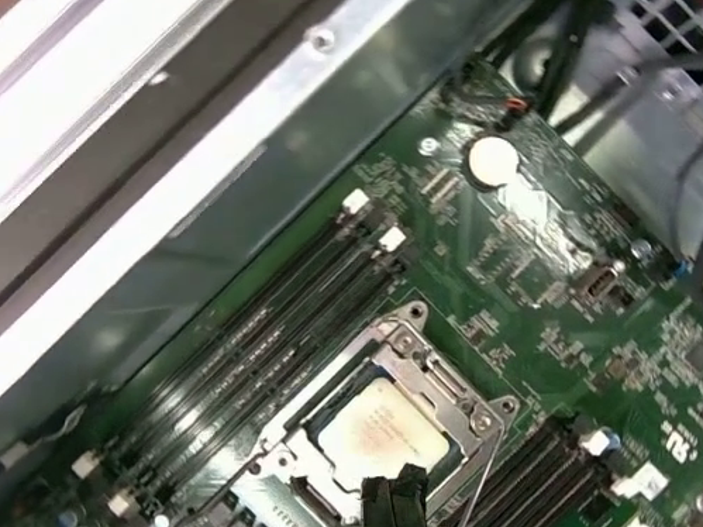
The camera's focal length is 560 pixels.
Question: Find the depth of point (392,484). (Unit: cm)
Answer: 15.1 cm

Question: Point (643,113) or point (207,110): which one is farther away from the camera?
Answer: Point (643,113)

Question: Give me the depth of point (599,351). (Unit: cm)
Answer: 23.6 cm

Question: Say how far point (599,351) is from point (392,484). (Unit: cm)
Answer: 13.0 cm

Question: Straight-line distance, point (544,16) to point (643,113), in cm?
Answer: 6.3 cm

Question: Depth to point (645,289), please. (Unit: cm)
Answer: 23.8 cm

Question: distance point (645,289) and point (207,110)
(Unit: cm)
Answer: 21.6 cm

